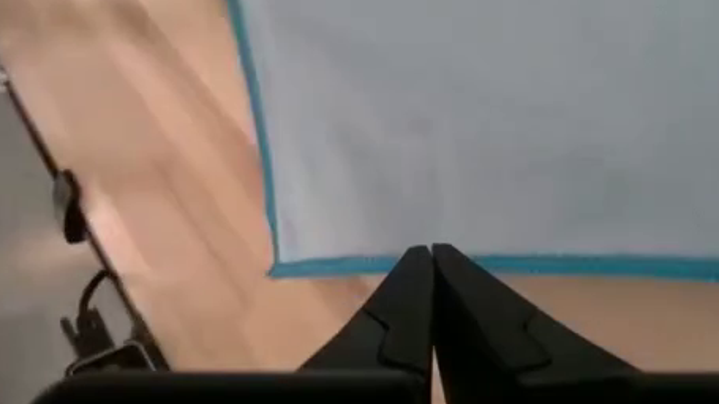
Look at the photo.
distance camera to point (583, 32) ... 13.3 centimeters.
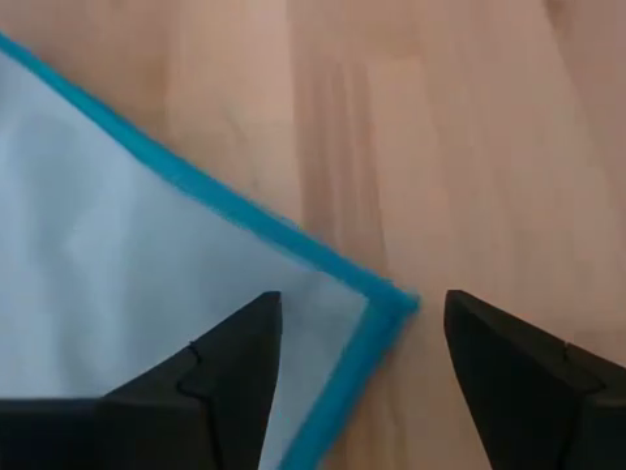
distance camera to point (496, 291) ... 12.1 centimeters.
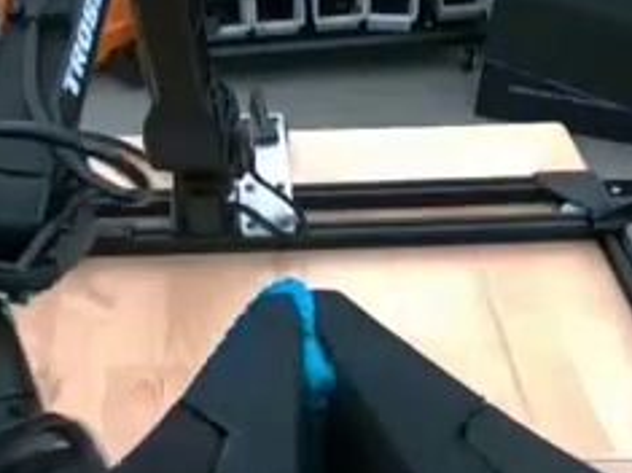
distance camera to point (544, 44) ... 223.6 centimeters.
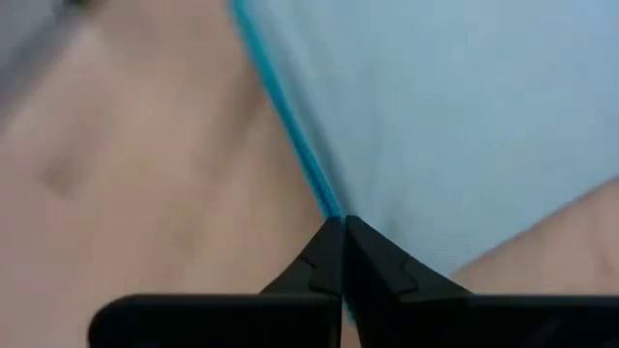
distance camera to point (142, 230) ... 14.9 centimeters.
